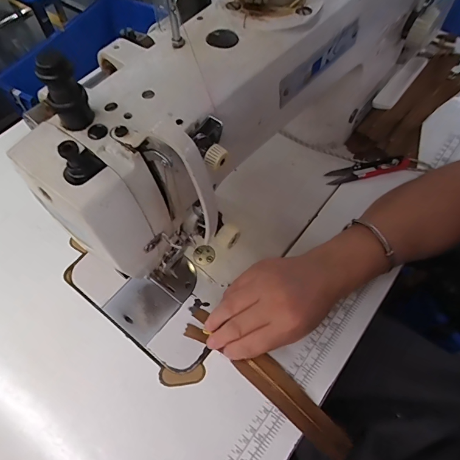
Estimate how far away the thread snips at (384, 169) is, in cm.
46.9
